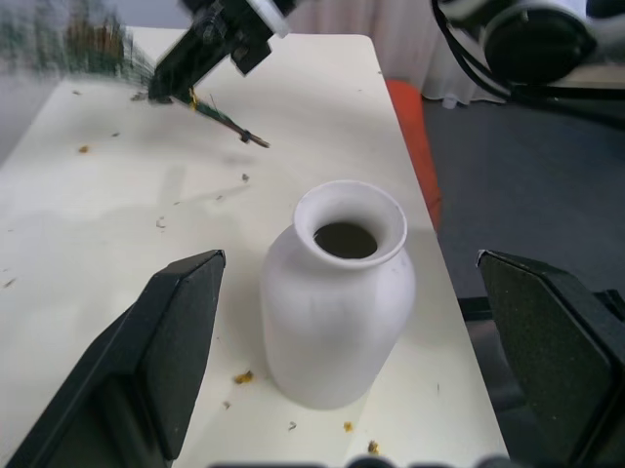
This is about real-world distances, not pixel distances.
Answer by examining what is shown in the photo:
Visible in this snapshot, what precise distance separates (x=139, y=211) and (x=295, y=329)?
0.751 ft

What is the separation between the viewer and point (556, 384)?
7.2cm

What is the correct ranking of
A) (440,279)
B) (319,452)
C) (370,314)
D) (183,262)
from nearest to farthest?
(183,262), (370,314), (319,452), (440,279)

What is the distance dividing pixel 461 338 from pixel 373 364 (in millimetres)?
105

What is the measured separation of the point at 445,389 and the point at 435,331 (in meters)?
0.04

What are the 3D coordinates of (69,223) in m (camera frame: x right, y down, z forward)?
(-0.206, -0.009, 0.324)

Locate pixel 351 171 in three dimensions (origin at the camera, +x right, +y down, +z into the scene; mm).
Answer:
(38, -64, 386)

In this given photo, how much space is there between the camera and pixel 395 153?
1.339 feet

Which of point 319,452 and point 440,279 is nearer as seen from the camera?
point 319,452

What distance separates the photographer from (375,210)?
0.17 meters

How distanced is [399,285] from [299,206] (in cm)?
5.7

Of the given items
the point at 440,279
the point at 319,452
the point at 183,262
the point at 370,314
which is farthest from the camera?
the point at 440,279

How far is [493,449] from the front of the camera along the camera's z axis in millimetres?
227

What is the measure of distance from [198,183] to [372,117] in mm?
217

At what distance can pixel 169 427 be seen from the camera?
0.222 feet

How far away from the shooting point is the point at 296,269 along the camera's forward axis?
0.17 metres

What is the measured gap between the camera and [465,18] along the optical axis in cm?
24.8

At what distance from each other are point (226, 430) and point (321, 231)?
0.14 meters

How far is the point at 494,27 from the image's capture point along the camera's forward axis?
0.24 meters

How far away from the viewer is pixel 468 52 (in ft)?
0.88

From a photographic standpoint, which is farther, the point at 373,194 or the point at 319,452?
the point at 319,452

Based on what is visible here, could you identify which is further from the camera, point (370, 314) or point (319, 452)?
point (319, 452)

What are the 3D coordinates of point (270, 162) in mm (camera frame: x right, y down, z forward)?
(-43, -72, 386)
